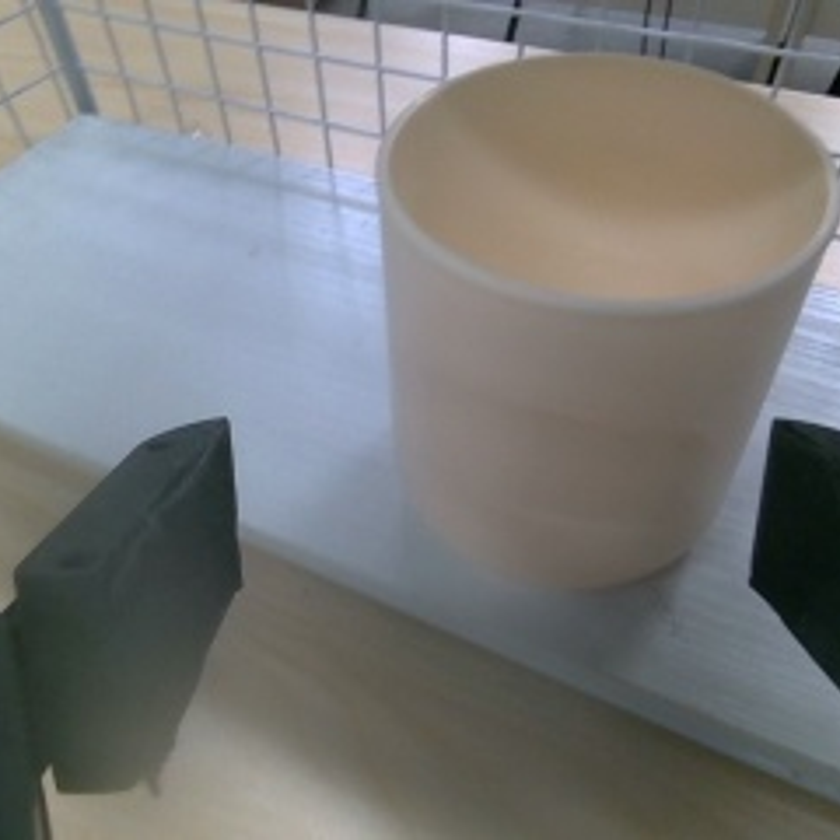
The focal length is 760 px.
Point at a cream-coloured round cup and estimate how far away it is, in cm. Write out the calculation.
Position in the image: (614, 194)
Edge pixels: (609, 57), (609, 582)
Span in the image = 582 - 57 = 525 px
Real span ≈ 11.6 cm
Distance = focal length * real span / span in the image = 760 * 11.6 / 525 = 16.8 cm
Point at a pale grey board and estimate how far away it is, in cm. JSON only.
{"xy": [134, 295], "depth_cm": 25.8}
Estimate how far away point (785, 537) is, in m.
0.09
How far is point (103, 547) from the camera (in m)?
0.07
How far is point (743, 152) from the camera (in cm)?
15.6
